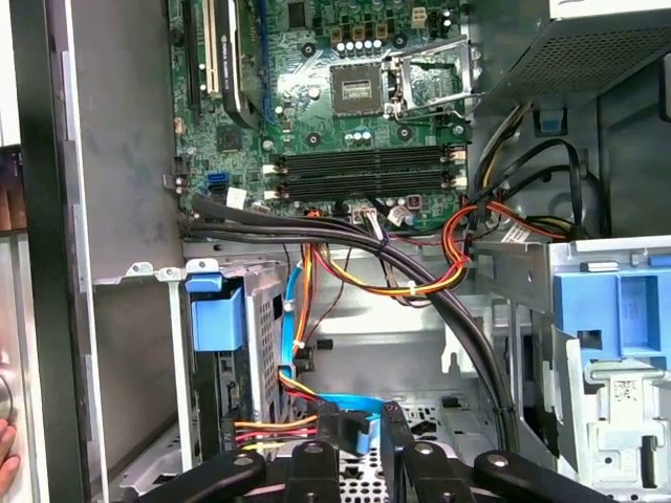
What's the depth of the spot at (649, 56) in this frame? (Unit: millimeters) It's about 239 mm away.
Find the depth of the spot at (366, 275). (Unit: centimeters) Close to 36.5 cm.
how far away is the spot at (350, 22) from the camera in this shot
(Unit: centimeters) Approximately 33.9 cm.
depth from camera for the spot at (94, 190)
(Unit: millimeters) Depth: 254 mm.
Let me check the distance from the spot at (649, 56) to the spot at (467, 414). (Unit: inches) About 10.8 in, straight-line.
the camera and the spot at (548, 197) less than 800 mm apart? Yes.
